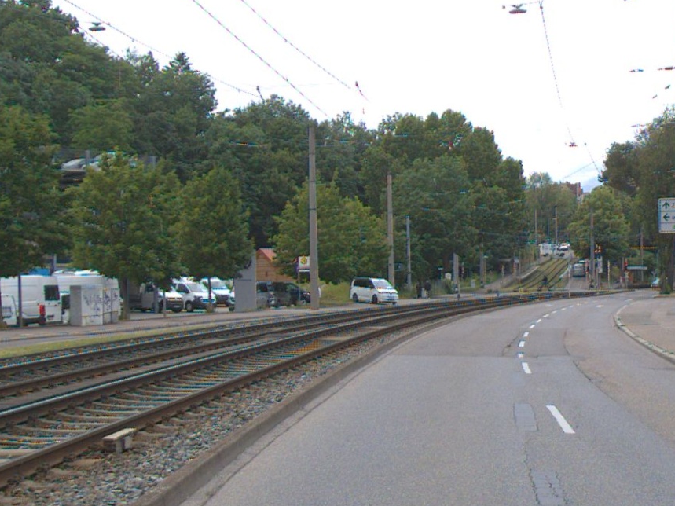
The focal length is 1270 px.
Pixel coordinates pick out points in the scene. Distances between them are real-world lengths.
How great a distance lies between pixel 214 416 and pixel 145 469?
4744 millimetres

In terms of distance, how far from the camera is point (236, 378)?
71.0ft

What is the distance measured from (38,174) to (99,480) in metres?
43.5

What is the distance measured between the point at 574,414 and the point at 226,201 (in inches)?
2322

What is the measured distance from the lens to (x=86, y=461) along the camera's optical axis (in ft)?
36.4

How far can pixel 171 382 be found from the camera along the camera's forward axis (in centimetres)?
2040

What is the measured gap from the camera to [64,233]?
50963 millimetres

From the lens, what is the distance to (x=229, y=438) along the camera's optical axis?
1118 centimetres

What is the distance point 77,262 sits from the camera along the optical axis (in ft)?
207

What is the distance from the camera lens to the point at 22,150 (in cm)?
5010

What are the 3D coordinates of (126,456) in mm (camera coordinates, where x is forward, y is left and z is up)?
(11289, 1823, -1694)

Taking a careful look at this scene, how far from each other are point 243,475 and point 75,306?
4409cm

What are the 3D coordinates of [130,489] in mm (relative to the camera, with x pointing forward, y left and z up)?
(8881, 1418, -1549)

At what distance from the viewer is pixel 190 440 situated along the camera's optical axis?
12.1 meters

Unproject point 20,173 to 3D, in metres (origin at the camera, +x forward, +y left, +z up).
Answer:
(50.11, 12.01, 2.90)

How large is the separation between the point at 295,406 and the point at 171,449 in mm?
3540

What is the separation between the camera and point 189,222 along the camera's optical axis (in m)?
72.7
